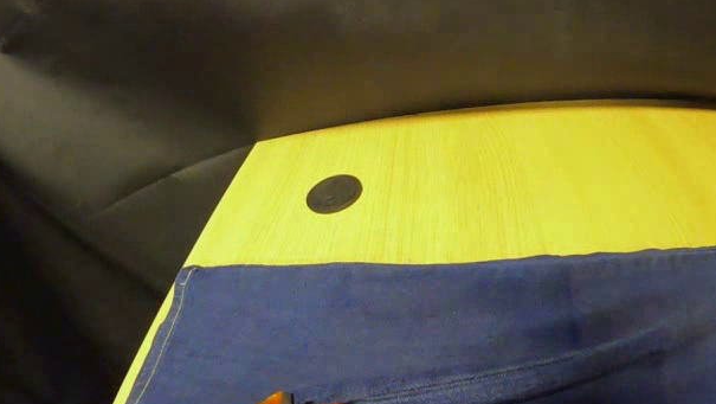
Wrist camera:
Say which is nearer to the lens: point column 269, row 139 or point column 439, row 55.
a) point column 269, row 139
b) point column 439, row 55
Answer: b) point column 439, row 55
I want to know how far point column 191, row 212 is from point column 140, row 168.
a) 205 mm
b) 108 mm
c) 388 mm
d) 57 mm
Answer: b) 108 mm
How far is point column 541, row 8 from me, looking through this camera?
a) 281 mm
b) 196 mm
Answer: a) 281 mm
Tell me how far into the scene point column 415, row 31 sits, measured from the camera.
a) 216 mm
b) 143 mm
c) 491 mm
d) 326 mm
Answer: d) 326 mm
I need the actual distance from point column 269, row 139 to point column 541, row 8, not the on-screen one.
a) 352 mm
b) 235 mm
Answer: a) 352 mm
